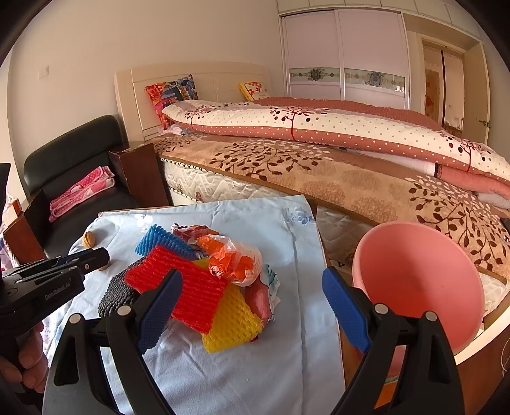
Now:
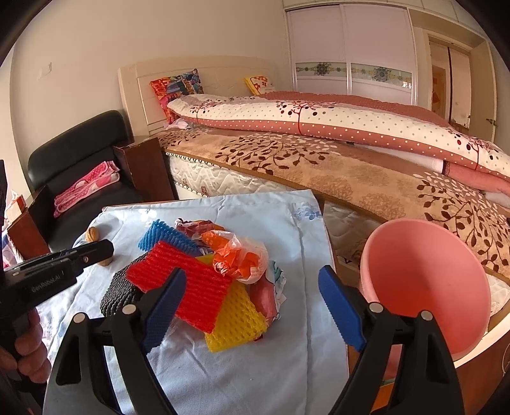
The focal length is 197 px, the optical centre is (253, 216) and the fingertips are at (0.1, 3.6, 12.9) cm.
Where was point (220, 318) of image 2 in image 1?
[217, 319]
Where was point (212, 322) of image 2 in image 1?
[208, 323]
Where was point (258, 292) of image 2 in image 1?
[252, 294]
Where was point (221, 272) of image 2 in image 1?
[217, 275]
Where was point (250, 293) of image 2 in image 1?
[245, 296]
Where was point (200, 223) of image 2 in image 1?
[196, 228]
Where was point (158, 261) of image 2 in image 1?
[155, 265]
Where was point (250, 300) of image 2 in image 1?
[245, 302]
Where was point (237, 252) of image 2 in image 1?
[232, 255]
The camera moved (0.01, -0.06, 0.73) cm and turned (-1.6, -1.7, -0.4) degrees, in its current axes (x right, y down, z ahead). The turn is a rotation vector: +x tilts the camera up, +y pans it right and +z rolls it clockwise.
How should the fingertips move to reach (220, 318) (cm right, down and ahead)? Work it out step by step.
Match in image 1: (217, 319)
Lens distortion: too large to triangulate
Estimated depth ~ 16.0 cm
Right of the camera ~ -3.0 cm
Down from the camera ~ 9.2 cm
Offset = (right, down, depth) - fingertips = (-3.0, 9.2, 16.0) - (0.1, 3.6, 12.9) = (-3.1, 5.6, 3.1) cm
Between the fingers? no
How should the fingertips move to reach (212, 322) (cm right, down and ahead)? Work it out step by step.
Match in image 1: (208, 323)
Lens distortion: too large to triangulate
Estimated depth ~ 15.0 cm
Right of the camera ~ -3.6 cm
Down from the camera ~ 9.1 cm
Offset = (right, down, depth) - fingertips = (-3.6, 9.1, 15.0) - (0.1, 3.6, 12.9) = (-3.7, 5.5, 2.1) cm
Between the fingers? no
